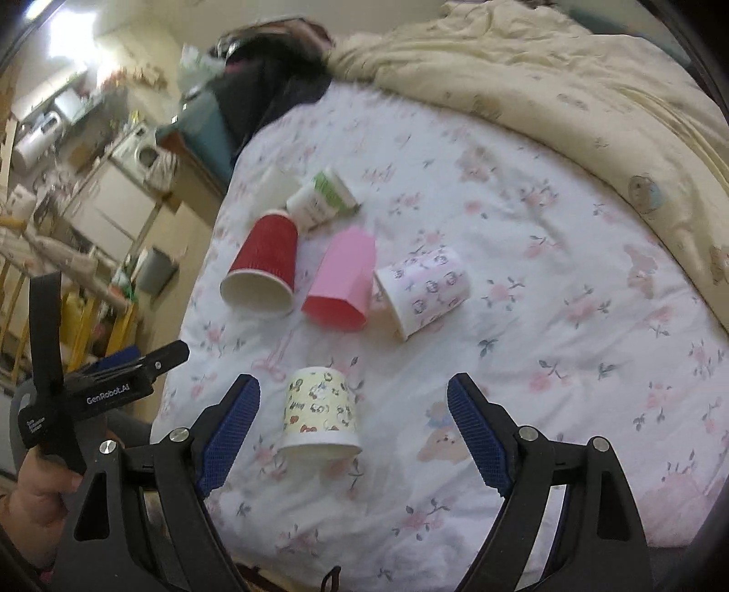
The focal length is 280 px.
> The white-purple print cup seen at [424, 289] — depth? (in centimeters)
It's about 22.3 centimeters away.
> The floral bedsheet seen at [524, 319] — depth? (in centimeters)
It's about 23.5 centimeters away.
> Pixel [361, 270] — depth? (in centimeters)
It's about 27.4 centimeters away.
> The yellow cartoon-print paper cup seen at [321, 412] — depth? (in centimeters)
It's about 20.4 centimeters away.
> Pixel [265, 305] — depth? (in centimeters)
It's about 32.4 centimeters away.
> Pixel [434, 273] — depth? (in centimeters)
It's about 22.5 centimeters away.
